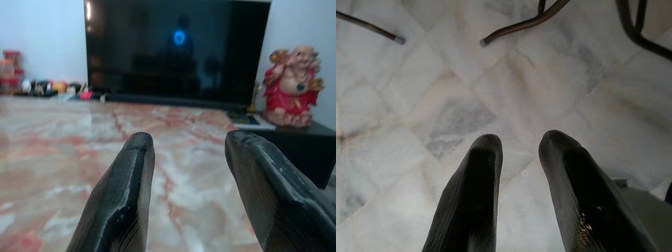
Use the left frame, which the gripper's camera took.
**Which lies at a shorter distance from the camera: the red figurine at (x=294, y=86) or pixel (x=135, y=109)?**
pixel (x=135, y=109)

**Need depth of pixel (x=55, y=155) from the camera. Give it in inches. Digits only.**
16.3

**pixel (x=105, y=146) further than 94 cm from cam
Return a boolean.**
false

